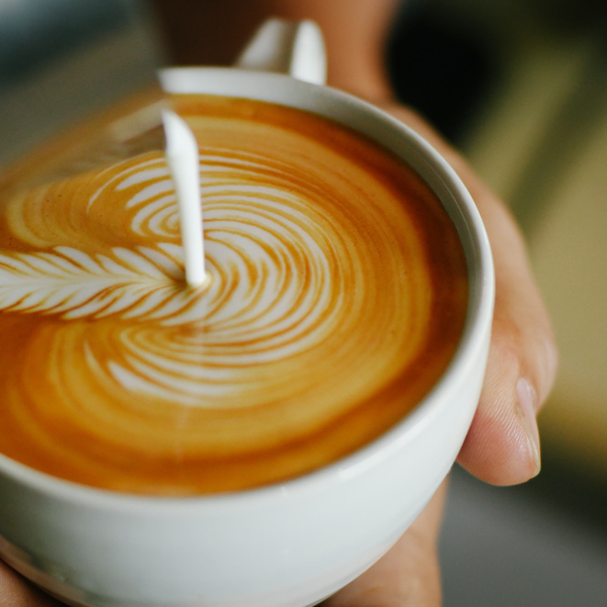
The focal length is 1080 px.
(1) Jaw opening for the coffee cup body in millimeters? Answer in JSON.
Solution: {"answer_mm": 93}
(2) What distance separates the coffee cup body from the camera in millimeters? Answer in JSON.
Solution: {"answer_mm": 169}
